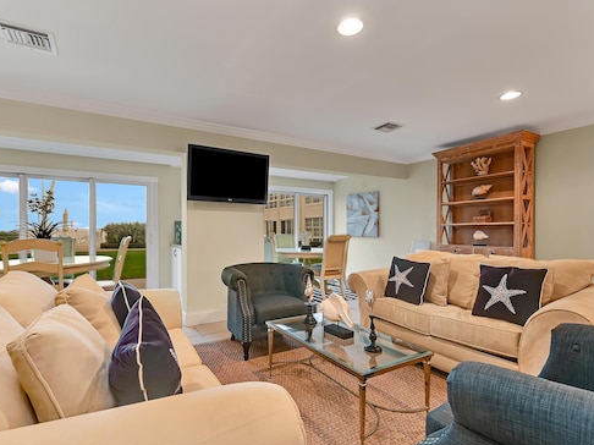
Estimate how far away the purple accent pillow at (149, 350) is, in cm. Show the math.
Endpoints: (142, 295), (142, 401)
True span ≈ 31.7 cm
Apparent span = 401 - 295 = 106 px
Focal length ≈ 330 px
Depth = focal length × true span / apparent span = 330 × 31.7 / 106 = 98.7 cm
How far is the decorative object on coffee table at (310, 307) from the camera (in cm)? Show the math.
Endpoints: (310, 276), (310, 332)
True span ≈ 41.2 cm
Apparent span = 332 - 276 = 56 px
Depth = focal length × true span / apparent span = 330 × 41.2 / 56 = 242.8 cm
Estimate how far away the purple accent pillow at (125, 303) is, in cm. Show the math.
Endpoints: (139, 291), (119, 326)
True span ≈ 19.7 cm
Apparent span = √((139 - 119)² + (326 - 291)²) = 40 px
Depth = focal length × true span / apparent span = 330 × 19.7 / 40 = 162.5 cm
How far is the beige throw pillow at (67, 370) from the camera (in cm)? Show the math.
Endpoints: (53, 307), (95, 412)
True span ≈ 29.5 cm
Apparent span = √((95 - 53)² + (412 - 307)²) = 113 px
Depth = focal length × true span / apparent span = 330 × 29.5 / 113 = 86.2 cm
